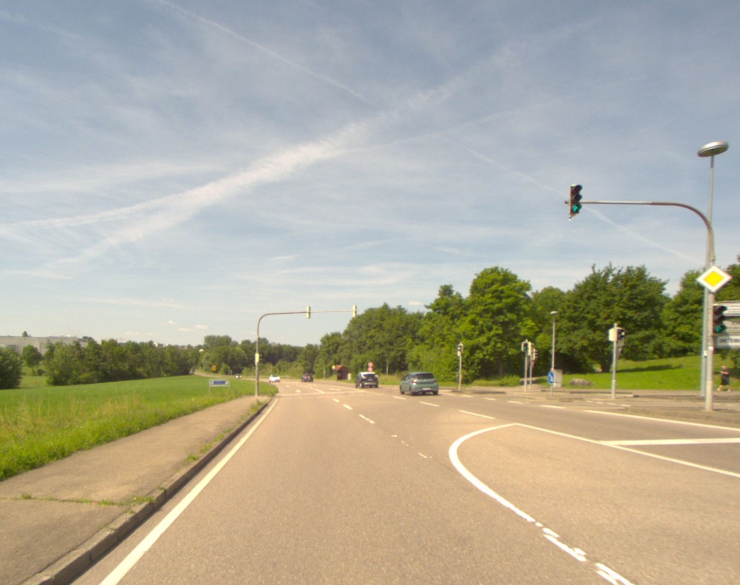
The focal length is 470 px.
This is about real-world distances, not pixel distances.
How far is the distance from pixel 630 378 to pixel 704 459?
132 feet

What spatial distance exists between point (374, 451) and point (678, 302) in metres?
71.3

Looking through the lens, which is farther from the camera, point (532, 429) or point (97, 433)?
point (532, 429)

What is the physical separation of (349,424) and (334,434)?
255 centimetres

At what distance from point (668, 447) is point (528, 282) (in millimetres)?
55581

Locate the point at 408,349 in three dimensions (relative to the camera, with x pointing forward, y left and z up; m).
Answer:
(65.85, -4.98, -8.12)

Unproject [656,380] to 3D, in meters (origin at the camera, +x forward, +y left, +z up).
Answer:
(42.01, -23.58, -7.67)

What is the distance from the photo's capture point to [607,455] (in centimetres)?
870

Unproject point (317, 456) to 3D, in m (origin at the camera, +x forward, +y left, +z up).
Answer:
(9.03, 1.10, -3.32)

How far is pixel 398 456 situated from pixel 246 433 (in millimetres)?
5501

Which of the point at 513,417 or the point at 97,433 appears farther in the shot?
the point at 513,417

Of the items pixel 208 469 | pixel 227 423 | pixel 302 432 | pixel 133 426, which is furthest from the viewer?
pixel 227 423

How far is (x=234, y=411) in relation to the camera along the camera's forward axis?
1806 cm

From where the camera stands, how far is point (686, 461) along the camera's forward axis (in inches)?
321

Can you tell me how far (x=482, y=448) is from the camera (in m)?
9.74

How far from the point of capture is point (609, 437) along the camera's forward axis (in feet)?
35.9

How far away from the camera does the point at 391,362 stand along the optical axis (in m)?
70.9

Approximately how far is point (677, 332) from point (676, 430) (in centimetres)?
6404

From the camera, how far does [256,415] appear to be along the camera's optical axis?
55.2 feet

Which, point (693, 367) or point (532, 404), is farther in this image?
point (693, 367)

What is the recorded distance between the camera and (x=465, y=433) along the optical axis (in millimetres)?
12056

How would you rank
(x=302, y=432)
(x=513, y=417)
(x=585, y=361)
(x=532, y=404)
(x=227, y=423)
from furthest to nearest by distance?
(x=585, y=361), (x=532, y=404), (x=513, y=417), (x=227, y=423), (x=302, y=432)

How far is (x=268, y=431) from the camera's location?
12905 mm
